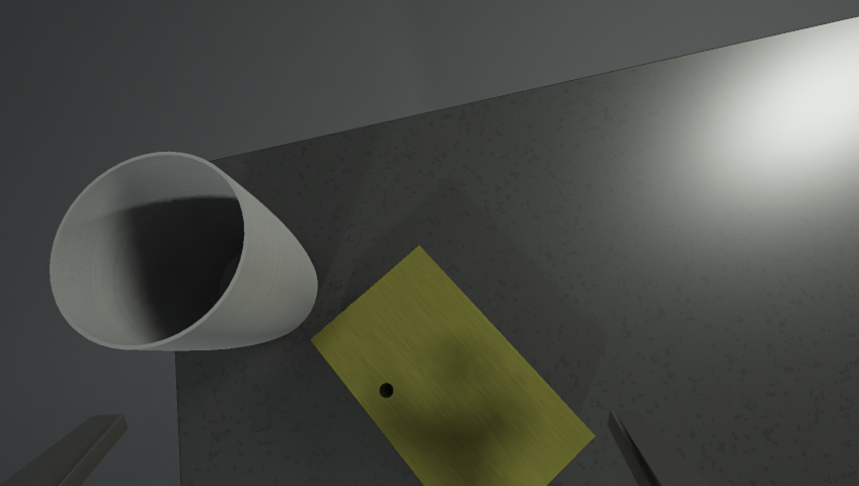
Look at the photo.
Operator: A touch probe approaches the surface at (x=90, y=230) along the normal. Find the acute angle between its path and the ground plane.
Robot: 0°
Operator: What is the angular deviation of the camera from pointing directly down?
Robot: 16°
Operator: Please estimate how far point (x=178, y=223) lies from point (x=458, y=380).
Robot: 19.6 centimetres
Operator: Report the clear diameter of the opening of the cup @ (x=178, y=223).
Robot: 9.0 centimetres
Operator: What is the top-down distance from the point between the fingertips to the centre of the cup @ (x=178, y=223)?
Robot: 13.6 centimetres
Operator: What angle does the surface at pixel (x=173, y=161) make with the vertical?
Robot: 0°
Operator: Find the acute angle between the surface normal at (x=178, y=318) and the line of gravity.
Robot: 85°
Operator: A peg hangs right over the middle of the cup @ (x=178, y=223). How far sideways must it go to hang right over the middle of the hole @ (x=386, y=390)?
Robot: 11.9 centimetres
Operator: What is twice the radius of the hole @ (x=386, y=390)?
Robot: 0.9 centimetres
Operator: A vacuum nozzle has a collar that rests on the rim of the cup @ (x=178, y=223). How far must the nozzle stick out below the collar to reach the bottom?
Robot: 12.5 centimetres
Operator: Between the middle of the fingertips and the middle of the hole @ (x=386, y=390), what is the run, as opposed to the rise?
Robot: 2.4 centimetres
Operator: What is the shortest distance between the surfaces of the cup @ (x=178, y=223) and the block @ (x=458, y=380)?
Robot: 1.9 centimetres
